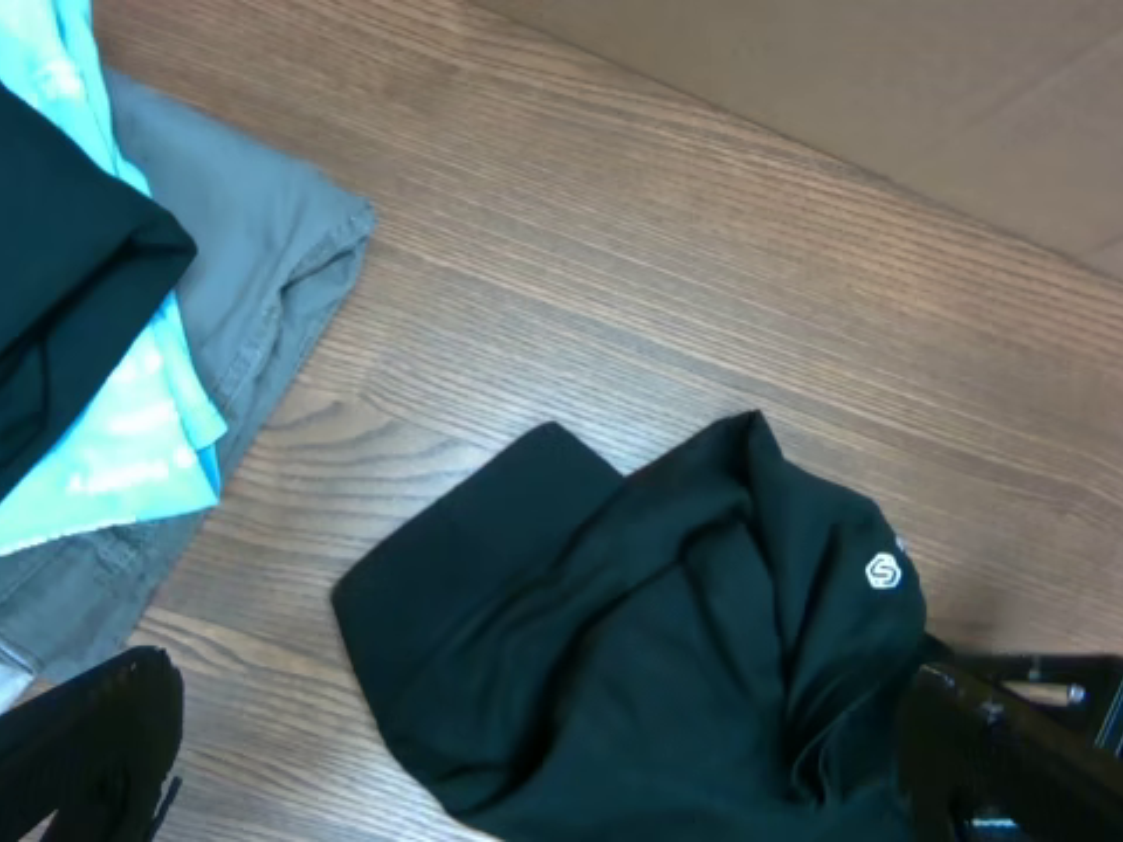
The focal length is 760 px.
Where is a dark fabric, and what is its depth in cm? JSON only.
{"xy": [632, 646], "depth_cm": 38.2}
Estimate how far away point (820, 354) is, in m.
0.46
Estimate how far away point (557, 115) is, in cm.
45.2
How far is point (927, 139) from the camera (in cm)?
44.4
